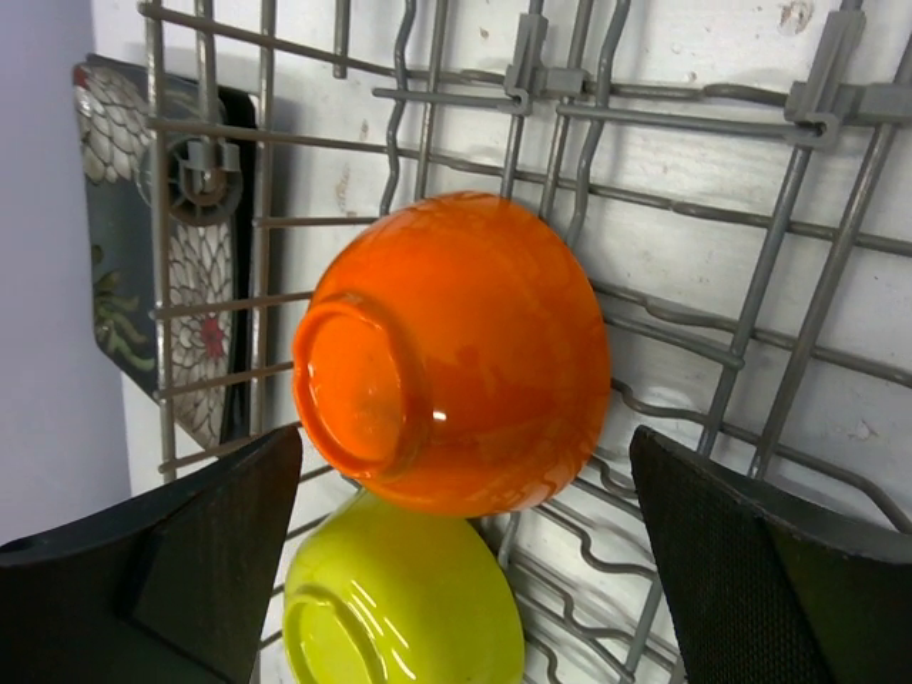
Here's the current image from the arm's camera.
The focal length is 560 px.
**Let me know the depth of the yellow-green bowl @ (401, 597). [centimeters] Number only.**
20.0

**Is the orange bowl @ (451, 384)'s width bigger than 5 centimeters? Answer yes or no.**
Yes.

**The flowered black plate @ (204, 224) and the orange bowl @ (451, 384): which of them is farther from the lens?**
flowered black plate

